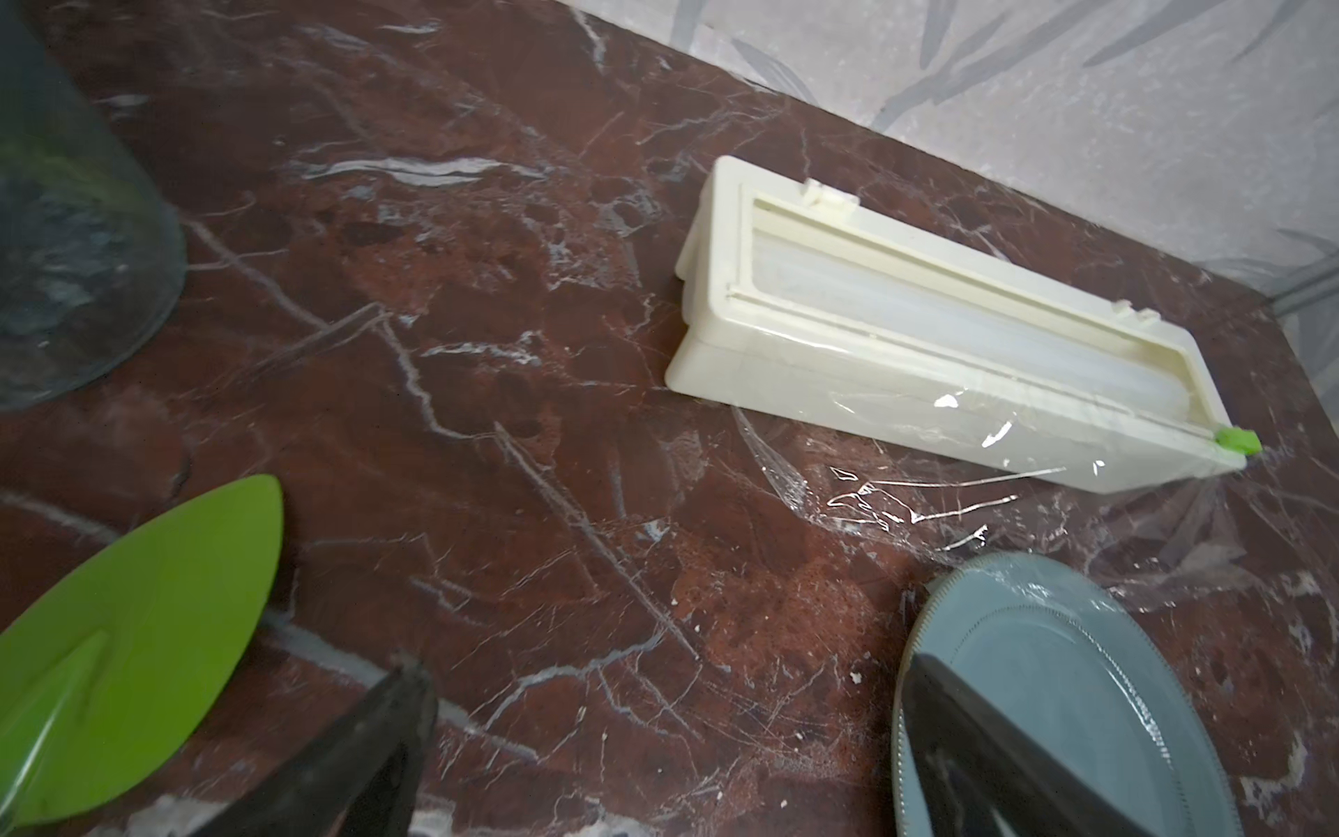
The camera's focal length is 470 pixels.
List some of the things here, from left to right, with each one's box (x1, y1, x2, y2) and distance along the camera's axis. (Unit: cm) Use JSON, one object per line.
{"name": "white plastic wrap dispenser", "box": [666, 157, 1246, 492], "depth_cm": 21.9}
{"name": "blue plate", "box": [893, 553, 1241, 837], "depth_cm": 26.6}

